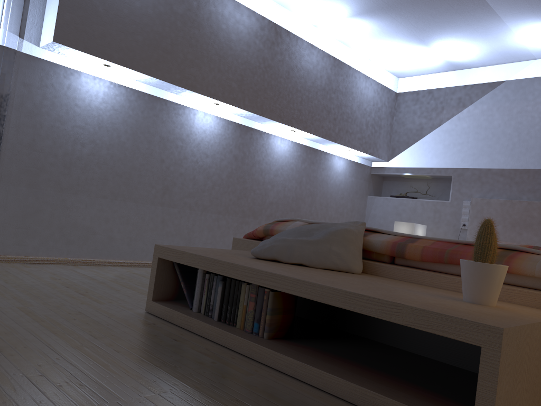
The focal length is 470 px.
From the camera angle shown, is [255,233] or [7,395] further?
[255,233]

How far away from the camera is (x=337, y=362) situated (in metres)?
1.50

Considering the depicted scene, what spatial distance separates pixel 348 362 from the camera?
1522 mm

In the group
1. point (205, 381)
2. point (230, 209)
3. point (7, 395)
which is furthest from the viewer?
point (230, 209)

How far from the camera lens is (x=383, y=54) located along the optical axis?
4930 mm

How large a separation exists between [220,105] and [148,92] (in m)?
0.61

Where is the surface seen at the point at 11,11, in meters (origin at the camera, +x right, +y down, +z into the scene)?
(-1.57, -1.16, 2.84)

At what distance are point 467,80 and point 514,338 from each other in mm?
4475

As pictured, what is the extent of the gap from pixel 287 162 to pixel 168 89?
1.50 m

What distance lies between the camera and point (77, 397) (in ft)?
3.65

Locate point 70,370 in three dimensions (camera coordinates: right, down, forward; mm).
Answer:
(-545, 456, 1277)

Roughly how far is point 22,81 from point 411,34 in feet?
10.8

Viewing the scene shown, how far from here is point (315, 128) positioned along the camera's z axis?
4.57 meters

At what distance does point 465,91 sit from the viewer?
16.4 ft

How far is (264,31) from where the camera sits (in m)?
4.02

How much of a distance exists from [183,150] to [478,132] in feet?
10.0

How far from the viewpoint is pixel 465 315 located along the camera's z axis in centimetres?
118

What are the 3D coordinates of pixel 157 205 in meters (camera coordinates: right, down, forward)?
(-0.88, 0.02, 3.65)

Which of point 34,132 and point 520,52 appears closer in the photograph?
point 34,132

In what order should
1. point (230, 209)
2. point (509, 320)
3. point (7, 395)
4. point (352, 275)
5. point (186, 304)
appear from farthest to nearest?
point (230, 209)
point (186, 304)
point (352, 275)
point (509, 320)
point (7, 395)

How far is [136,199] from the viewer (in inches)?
139

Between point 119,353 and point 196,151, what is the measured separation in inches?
101

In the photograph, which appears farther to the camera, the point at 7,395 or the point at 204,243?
the point at 204,243
